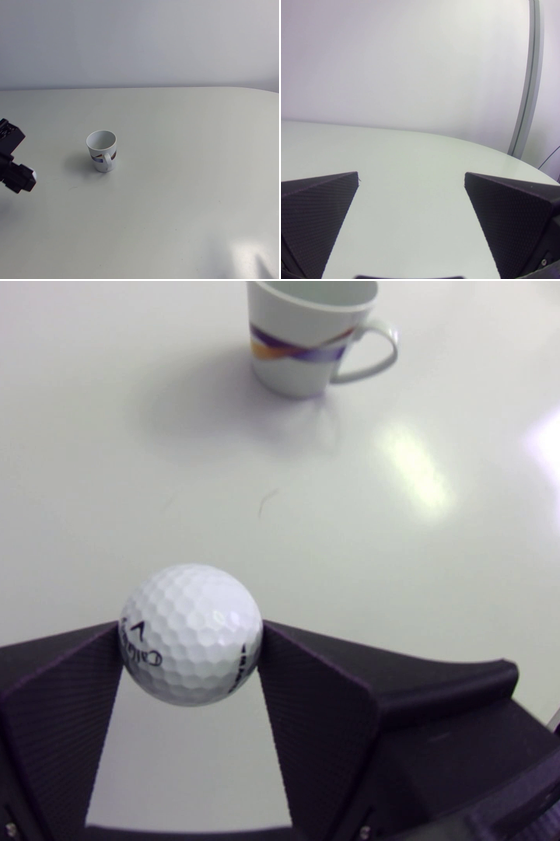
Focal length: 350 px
Operator: What's the depth to the dimpled white golf ball at column 191, row 634, in inches?
Robot: 4.1 inches
Operator: distance from the dimpled white golf ball at column 191, row 634 to the cup at column 311, row 335, in inches?
Robot: 6.5 inches
Operator: Distance of the cup at column 311, row 335 from camera < 4 inches? Yes or no?
Robot: no
